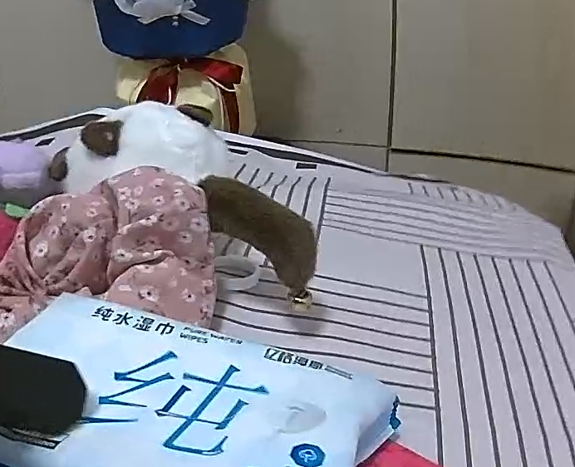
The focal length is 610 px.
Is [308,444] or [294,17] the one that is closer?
[308,444]

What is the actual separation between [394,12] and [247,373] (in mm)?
900

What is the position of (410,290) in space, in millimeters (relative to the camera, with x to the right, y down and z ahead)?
(58, 25, 284)

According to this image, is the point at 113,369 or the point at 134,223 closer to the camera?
the point at 113,369

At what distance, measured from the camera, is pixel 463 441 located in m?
0.194

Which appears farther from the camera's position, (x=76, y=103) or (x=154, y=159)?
(x=76, y=103)

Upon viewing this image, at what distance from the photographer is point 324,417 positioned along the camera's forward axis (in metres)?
0.142

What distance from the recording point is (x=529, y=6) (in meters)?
0.916

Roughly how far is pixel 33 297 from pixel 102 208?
1.69 inches

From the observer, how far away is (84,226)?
0.224 meters

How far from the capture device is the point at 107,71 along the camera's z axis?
1006mm

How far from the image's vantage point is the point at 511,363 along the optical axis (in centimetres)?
23.8

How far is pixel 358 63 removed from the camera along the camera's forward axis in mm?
981

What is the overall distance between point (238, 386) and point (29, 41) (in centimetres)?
101.2

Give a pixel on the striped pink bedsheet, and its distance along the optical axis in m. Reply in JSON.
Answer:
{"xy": [465, 288], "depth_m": 0.291}

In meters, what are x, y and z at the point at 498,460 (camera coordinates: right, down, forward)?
(0.072, 0.071, 0.186)

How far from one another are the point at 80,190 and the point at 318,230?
0.425 feet

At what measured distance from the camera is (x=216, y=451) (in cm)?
12.8
